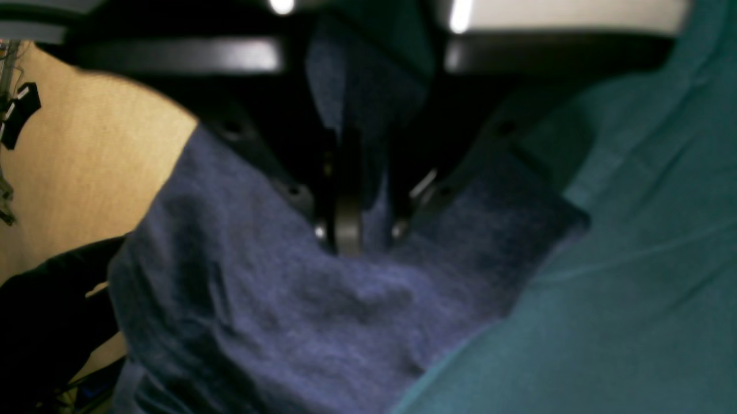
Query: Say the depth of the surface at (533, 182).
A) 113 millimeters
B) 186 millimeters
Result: A
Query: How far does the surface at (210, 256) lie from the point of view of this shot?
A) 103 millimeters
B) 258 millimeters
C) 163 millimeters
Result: C
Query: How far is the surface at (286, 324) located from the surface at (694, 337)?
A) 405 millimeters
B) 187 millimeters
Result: B
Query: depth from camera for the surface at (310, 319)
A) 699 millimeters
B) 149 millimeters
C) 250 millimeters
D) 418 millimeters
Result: B
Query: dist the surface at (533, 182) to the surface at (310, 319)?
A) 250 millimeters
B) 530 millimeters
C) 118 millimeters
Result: C
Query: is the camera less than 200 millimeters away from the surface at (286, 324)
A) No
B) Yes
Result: B
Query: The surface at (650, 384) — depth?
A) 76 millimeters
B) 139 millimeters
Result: B
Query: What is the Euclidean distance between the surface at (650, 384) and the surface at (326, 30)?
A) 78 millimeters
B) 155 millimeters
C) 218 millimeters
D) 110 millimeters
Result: C
